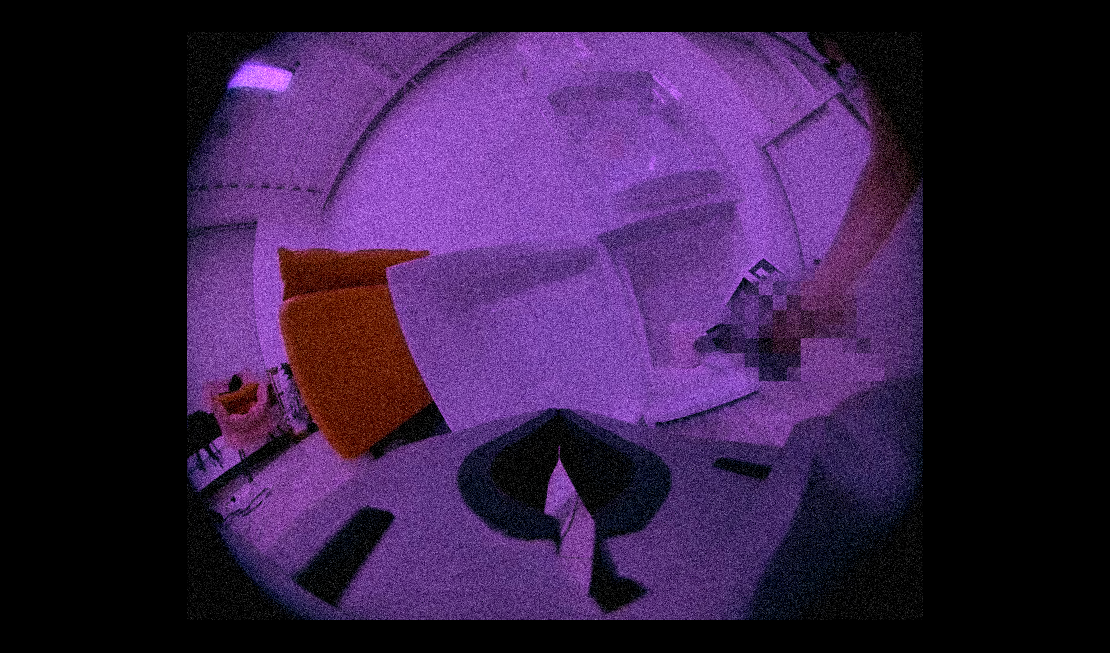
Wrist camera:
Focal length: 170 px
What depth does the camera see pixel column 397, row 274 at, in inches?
~4.6 in
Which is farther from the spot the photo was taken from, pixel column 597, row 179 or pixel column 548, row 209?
pixel column 548, row 209
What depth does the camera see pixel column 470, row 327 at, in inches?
~6.4 in
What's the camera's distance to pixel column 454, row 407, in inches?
~5.6 in
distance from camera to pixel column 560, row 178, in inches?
~21.9 in
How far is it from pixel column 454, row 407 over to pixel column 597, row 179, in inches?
~15.3 in
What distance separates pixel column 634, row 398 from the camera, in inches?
~12.4 in
